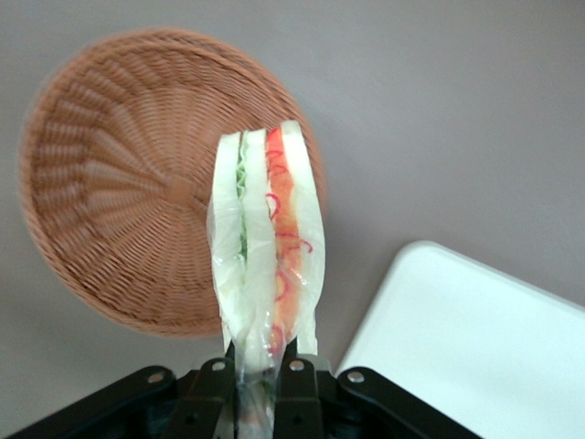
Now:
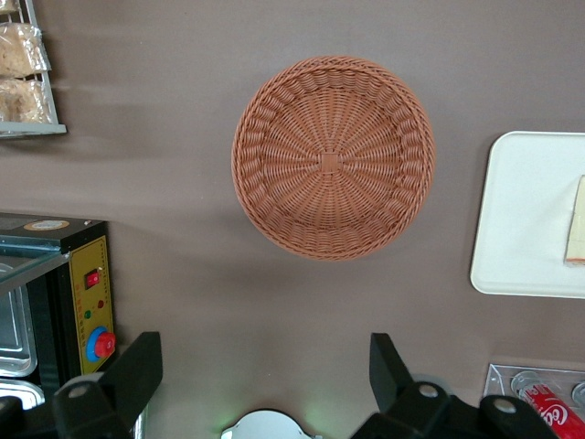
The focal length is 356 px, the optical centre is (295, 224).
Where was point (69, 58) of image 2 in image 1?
out of view
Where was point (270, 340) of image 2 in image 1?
[29, 399]
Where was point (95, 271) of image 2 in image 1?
out of view
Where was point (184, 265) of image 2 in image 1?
out of view
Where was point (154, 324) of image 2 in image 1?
out of view
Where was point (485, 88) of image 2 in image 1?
[419, 175]
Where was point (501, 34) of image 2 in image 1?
[460, 114]
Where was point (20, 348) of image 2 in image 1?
out of view
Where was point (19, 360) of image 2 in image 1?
out of view
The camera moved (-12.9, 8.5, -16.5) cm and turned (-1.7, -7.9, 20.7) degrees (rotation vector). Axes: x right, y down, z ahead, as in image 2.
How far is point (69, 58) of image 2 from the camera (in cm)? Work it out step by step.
Match in image 1: out of view, so can't triangulate
Depth by eye ≈ 55.6 cm
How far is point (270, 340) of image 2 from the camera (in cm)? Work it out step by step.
Match in image 1: (29, 399)
Lens distortion: small
Corrected for the turn = (29, 399) rotated by (1.7, 7.9, -20.7) degrees = (169, 441)
Shift in x = 169 - 270 = -101 px
Pixels from centre = 169 - 295 = -126 px
Depth = (focal length · move right - pixels from centre · move ahead) / shift = (356 · (-12.9) - (-126) · (-16.5)) / (-101) = (-4592.4 - 2079) / (-101) = -6671.4 / (-101) = 66.1 cm
